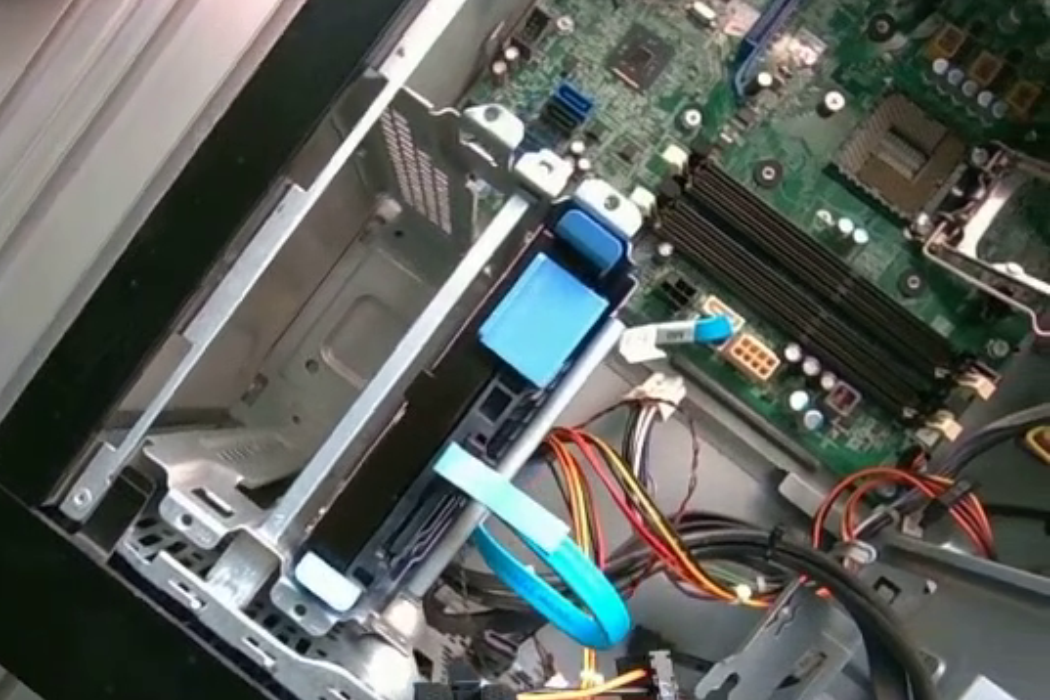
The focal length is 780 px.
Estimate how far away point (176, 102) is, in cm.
35.0
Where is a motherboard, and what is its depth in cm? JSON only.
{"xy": [804, 106], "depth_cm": 31.6}
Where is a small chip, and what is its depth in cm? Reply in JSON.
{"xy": [644, 53], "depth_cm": 31.7}
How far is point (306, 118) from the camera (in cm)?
17.2
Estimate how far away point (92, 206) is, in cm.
35.3
